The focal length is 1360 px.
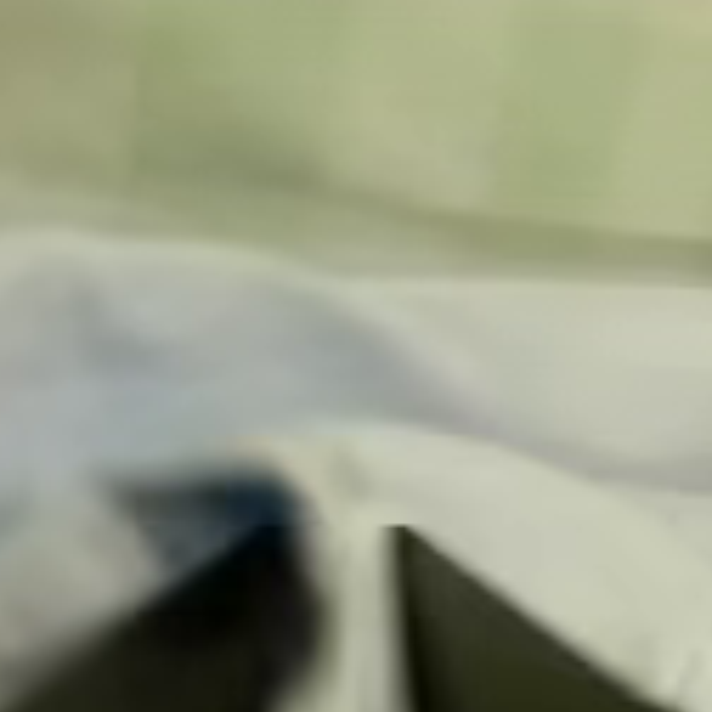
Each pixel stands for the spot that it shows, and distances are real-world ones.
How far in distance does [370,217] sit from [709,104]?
92 millimetres

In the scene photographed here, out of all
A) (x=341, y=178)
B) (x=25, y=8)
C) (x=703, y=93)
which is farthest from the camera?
(x=703, y=93)

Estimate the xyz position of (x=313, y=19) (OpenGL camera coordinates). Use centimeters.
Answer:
(-0.7, 5.3, -21.4)

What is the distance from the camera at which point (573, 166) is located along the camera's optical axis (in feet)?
0.872

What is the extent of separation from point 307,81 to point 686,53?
0.097m

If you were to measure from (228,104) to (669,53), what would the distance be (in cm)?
10.7

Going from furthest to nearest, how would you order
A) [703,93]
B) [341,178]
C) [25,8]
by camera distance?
1. [703,93]
2. [341,178]
3. [25,8]

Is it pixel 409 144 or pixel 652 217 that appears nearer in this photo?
pixel 409 144

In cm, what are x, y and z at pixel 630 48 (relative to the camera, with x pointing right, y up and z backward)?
(5.3, 6.0, -26.5)

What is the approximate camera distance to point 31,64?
0.615 ft

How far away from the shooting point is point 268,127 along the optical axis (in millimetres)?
217

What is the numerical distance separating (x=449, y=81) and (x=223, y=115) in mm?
47

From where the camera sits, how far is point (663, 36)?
0.889 ft

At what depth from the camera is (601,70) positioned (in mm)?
262

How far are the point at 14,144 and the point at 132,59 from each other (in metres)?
0.021

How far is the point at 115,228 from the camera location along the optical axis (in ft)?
0.673

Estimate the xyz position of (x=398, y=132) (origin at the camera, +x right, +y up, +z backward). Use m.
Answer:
(0.007, 0.039, -0.235)

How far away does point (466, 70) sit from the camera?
0.239 meters

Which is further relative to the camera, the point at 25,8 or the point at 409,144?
the point at 409,144

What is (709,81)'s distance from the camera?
285 mm

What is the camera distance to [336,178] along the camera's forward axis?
0.752 feet

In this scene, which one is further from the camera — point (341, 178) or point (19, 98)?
point (341, 178)
